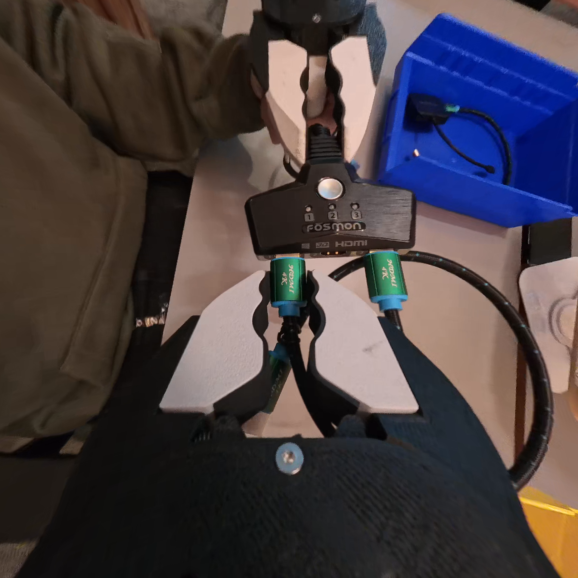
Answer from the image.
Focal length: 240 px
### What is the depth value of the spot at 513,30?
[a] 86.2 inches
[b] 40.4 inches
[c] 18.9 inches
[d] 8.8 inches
[c]

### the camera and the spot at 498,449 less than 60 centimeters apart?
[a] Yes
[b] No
[a]

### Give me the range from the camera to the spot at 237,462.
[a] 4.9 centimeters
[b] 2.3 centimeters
[a]

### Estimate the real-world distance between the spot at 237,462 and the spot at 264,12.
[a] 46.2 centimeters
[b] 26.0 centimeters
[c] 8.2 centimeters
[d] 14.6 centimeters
[b]

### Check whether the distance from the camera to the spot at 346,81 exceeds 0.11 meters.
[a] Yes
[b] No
[a]

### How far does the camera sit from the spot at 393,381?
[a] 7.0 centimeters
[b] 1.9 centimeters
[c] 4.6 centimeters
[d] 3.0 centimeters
[a]

